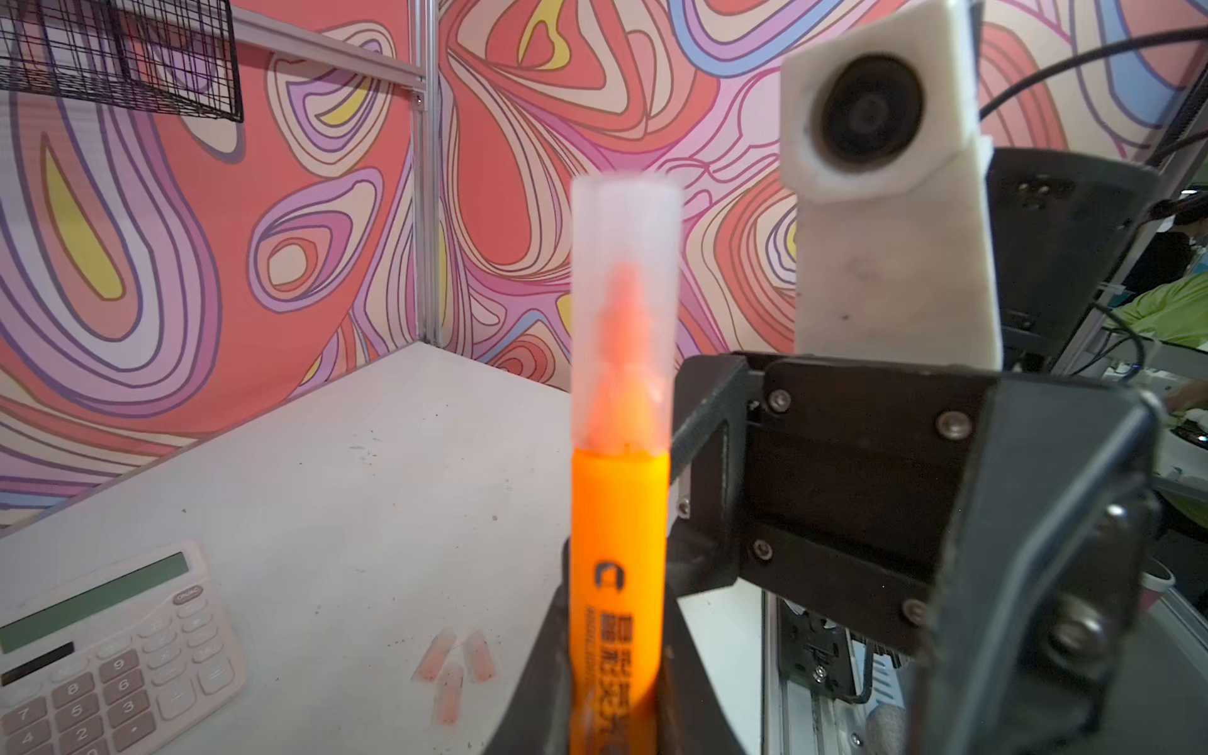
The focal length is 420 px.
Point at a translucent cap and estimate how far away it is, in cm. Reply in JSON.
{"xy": [626, 208], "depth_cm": 5.7}
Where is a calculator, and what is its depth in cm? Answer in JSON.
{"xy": [119, 651], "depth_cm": 31.6}
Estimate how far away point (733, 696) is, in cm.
38.7
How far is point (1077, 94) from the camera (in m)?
0.50
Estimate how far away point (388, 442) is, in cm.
59.7
